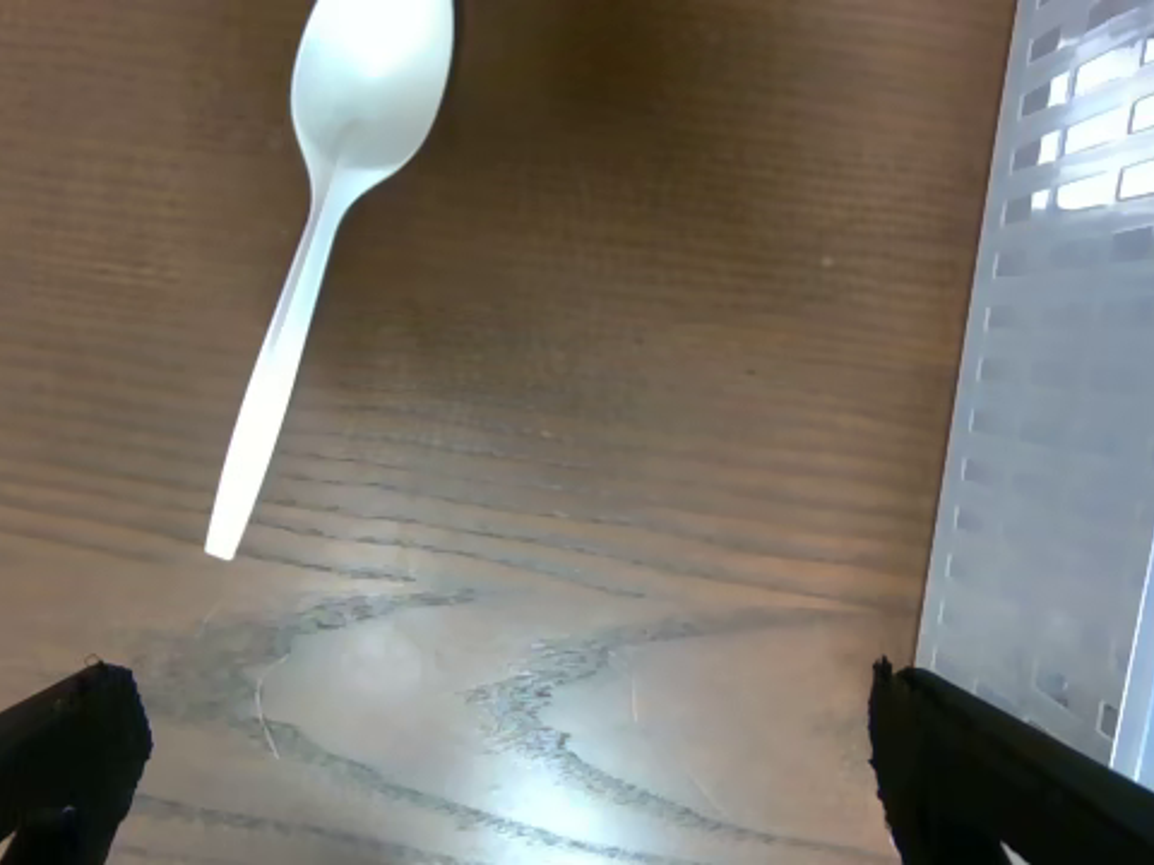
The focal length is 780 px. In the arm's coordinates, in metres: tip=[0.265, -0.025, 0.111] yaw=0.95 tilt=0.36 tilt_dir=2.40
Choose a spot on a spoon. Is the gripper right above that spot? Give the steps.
Spoon: at (373, 61)
Where the gripper would land: (475, 509)
Gap right in the picture ≈ -0.027 m
Gap up in the picture ≈ 0.117 m
Picture right, in the arm's axes = (cos(yaw), sin(yaw)) = (cos(0.95), sin(0.95)) = (0.582, 0.813)
Picture up, in the arm's axes = (-sin(yaw), cos(yaw)) = (-0.813, 0.582)
Move = gap right × picture right + gap up × picture up = -0.027 × (0.582, 0.813) + 0.117 × (-0.813, 0.582) = (-0.111, 0.046) m
Goal = tip + move = (0.265, -0.025) + (-0.111, 0.046) = (0.154, 0.021) m
Distance to move = √((-0.111)² + 0.046²) = 0.120 m
Lined up (within 0.02 m)? 0.120 ≥ 0.02, so no
